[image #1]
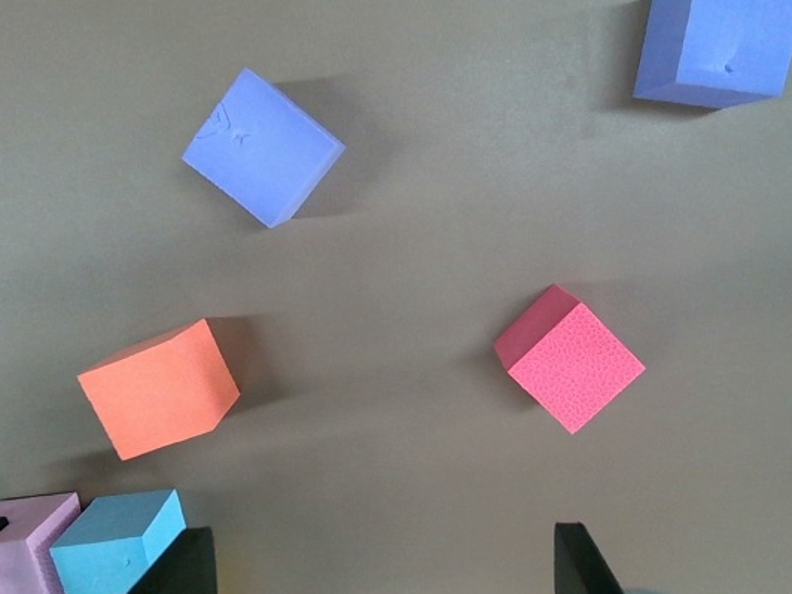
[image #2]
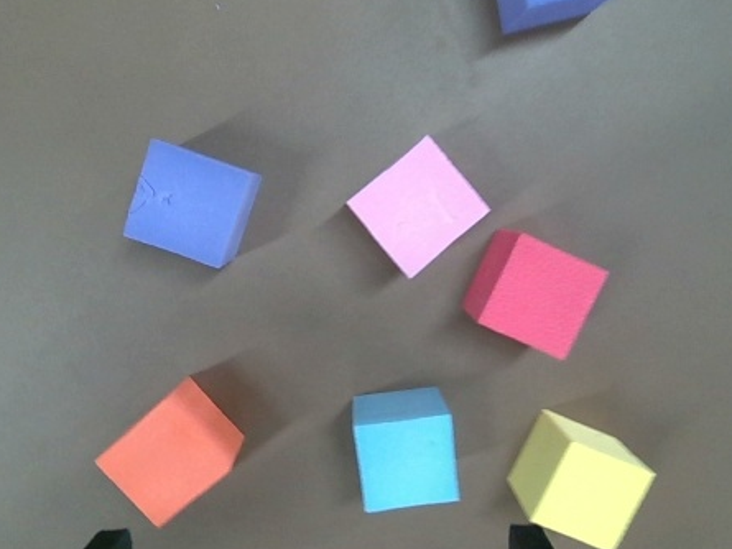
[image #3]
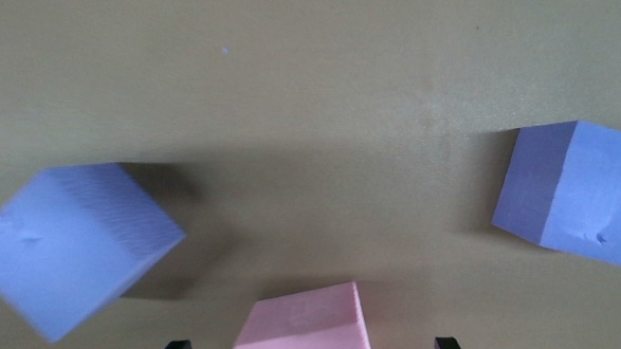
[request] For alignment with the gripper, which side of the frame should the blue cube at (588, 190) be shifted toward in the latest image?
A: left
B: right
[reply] A
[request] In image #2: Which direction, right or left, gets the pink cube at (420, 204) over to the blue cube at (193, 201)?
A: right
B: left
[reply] B
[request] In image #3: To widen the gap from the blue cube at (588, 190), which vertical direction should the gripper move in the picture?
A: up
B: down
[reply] B
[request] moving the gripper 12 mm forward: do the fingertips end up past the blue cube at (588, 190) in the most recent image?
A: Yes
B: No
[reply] B
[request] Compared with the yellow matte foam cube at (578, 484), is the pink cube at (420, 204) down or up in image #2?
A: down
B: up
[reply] B
